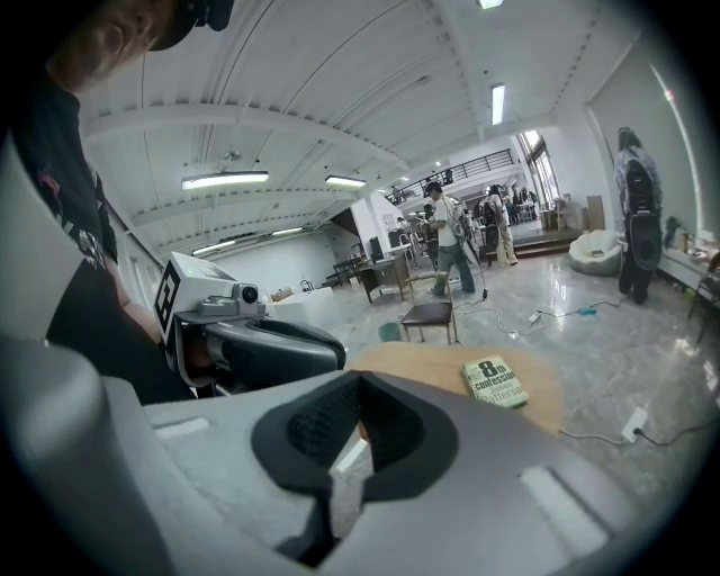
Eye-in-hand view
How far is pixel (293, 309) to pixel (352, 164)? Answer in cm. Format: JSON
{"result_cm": 333.6}
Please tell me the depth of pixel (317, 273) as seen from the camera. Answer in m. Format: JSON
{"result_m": 5.253}
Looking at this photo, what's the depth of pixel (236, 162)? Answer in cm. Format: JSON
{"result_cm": 179.7}
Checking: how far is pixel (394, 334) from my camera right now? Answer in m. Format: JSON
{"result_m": 1.605}
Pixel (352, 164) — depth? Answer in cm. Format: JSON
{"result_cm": 325.7}
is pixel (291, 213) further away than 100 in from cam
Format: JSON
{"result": true}
